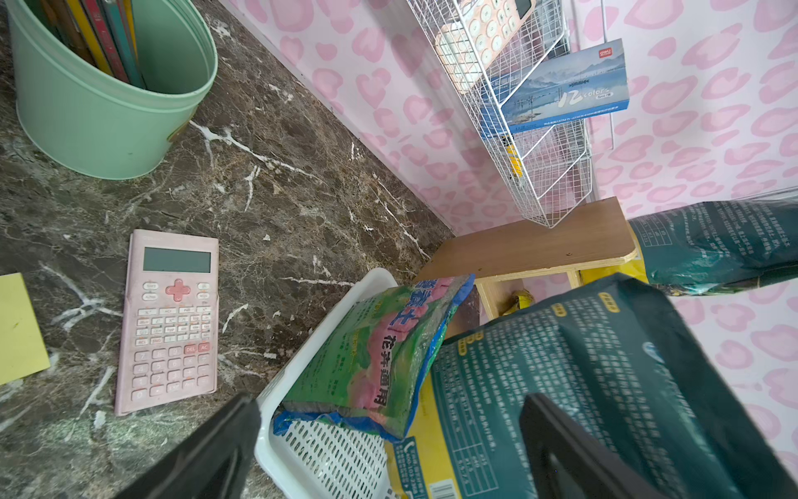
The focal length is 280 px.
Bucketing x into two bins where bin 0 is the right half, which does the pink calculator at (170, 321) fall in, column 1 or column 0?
Column 1
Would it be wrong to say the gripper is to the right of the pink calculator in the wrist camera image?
No
